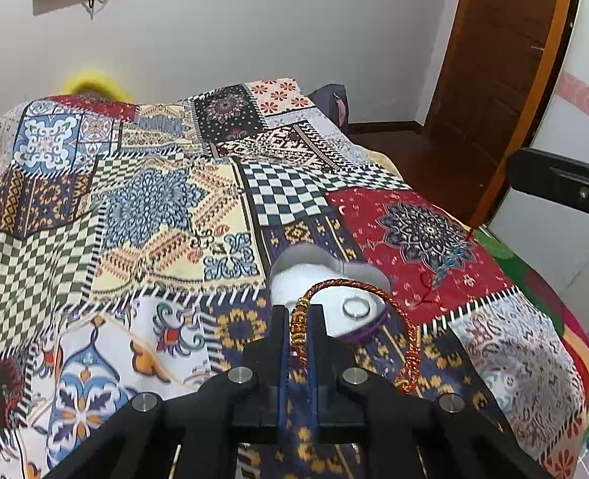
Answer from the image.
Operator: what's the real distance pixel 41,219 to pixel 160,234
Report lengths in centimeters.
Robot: ~25.2 cm
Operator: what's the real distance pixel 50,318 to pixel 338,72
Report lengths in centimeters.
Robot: ~171.0 cm
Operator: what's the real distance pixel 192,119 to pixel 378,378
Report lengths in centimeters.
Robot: ~71.2 cm
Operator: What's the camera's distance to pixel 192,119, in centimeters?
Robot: ~65.9 cm
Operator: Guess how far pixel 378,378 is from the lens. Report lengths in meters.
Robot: ~0.078 m
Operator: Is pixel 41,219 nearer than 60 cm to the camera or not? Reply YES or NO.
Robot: YES
